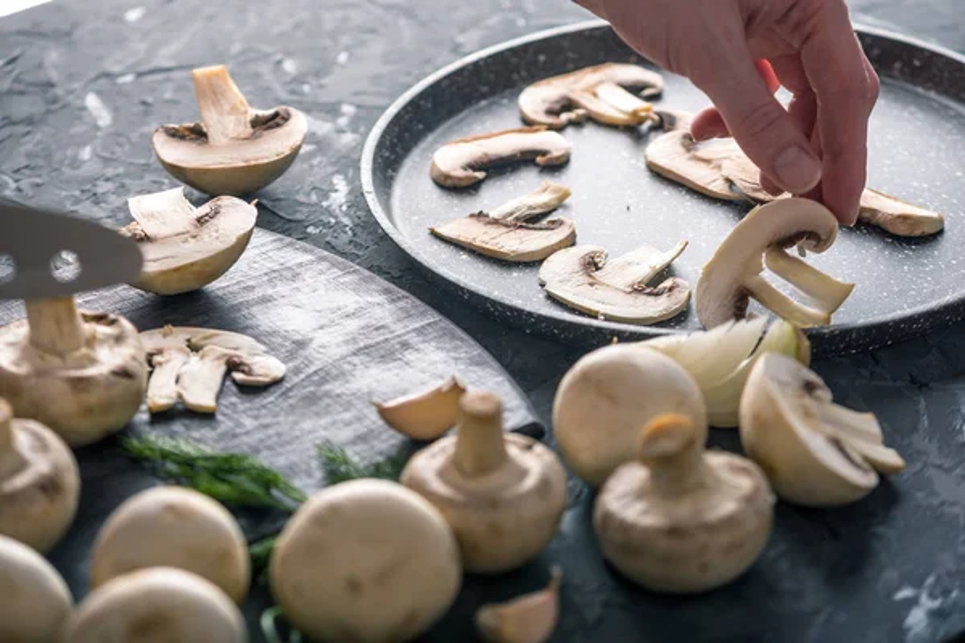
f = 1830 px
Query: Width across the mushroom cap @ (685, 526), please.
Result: 0.048 meters
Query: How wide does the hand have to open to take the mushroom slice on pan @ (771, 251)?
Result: 0.055 meters
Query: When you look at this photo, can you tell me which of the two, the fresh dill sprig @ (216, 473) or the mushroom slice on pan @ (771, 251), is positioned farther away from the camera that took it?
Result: the mushroom slice on pan
